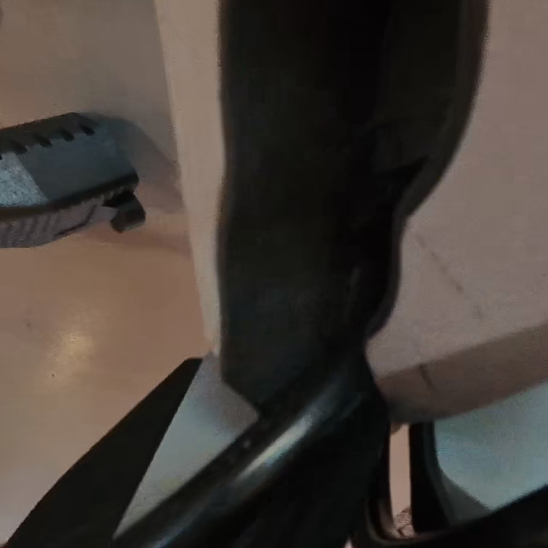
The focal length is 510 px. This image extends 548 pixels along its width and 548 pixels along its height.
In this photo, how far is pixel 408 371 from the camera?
0.186ft

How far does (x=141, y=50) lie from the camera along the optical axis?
0.494 ft

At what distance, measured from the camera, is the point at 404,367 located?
0.06m

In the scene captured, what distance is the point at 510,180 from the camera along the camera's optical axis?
28mm

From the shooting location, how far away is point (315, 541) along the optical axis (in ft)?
0.18

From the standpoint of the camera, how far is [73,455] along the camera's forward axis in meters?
0.33

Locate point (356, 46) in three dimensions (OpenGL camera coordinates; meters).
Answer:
(0.007, 0.018, -0.041)

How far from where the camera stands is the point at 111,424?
11.56 inches

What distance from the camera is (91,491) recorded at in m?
0.07

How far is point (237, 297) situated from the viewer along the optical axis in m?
0.06
